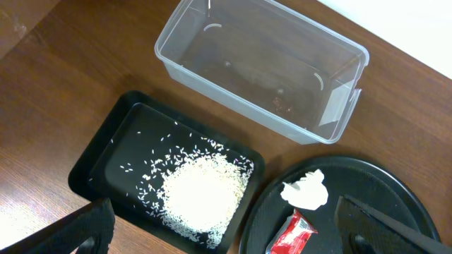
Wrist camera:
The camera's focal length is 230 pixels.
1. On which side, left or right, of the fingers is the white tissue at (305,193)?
The white tissue at (305,193)? right.
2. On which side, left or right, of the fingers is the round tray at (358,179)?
The round tray at (358,179)? right.
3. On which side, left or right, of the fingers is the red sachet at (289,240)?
The red sachet at (289,240)? right.
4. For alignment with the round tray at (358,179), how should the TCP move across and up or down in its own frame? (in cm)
You'd move 24.9 cm to the right and 20.6 cm down.
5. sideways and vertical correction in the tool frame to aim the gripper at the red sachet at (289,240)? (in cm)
The in-plane displacement from the gripper axis to the red sachet at (289,240) amounts to 10.6 cm to the right and 26.8 cm down.
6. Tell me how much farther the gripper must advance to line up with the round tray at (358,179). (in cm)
27.5 cm along the approach axis.
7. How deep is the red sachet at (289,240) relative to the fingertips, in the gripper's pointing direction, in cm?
Something like 19.0 cm.
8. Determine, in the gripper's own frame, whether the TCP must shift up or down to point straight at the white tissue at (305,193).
Move down.
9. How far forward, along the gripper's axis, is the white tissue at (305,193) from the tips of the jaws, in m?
About 0.223 m along the axis.
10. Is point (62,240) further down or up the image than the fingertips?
In the image, point (62,240) appears further down.
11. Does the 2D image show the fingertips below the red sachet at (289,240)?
No.
